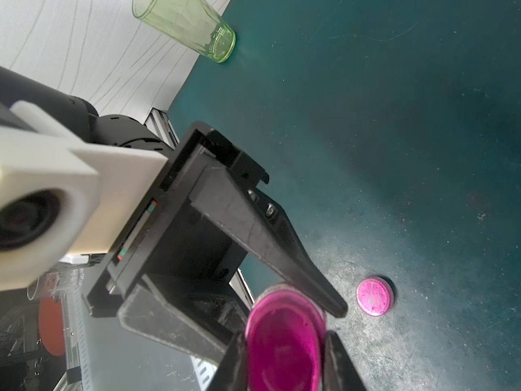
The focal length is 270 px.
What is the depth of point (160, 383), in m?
0.440
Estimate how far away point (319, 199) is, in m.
0.325
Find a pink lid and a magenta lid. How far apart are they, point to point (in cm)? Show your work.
Pink lid: pixel (375, 292), depth ≈ 26.4 cm
Magenta lid: pixel (286, 321), depth ≈ 9.1 cm
Offset across the image ≈ 10.3 cm
Depth offset = 26.4 - 9.1 = 17.3 cm
Total distance = √(offset across the image² + depth offset²) = √(10.3² + 17.3²) = 20.1 cm
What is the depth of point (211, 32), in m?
0.427
